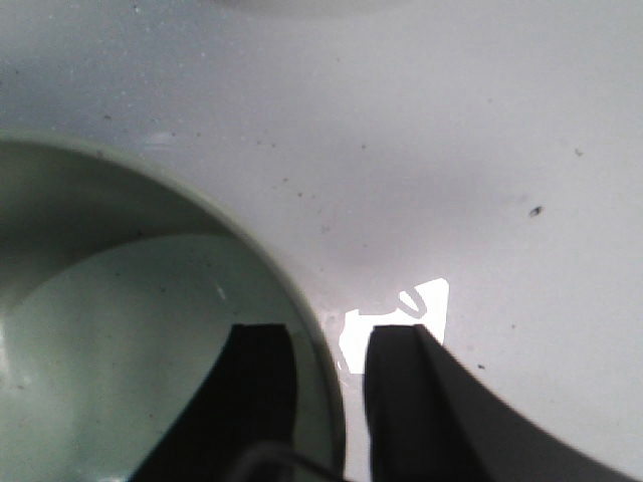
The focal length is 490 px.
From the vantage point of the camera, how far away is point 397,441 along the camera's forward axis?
3.00 inches

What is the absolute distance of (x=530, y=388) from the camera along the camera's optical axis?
6.93 inches

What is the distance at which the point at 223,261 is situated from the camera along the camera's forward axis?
160 millimetres

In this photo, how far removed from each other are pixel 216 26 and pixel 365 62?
4.7 cm

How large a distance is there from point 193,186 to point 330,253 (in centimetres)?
4.9

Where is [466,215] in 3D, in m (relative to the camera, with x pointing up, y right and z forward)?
(0.005, 0.049, 0.165)

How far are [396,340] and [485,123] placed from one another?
89 mm

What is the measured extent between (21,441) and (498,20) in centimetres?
20.6

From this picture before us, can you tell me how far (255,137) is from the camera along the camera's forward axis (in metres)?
0.16

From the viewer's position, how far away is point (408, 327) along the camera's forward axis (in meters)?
0.11

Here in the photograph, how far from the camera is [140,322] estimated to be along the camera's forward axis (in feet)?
0.53

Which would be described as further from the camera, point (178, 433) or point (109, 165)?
point (109, 165)

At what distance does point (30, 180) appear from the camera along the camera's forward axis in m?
0.15

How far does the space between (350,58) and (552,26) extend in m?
0.06

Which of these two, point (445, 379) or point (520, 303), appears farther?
point (520, 303)

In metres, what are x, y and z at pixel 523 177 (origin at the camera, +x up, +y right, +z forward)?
(0.017, 0.068, 0.164)

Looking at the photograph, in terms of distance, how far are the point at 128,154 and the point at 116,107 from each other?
15 mm

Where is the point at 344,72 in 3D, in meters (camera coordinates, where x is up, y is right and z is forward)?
(0.049, 0.008, 0.156)

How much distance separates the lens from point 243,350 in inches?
3.92

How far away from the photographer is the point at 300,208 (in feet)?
0.53

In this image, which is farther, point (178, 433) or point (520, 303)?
point (520, 303)
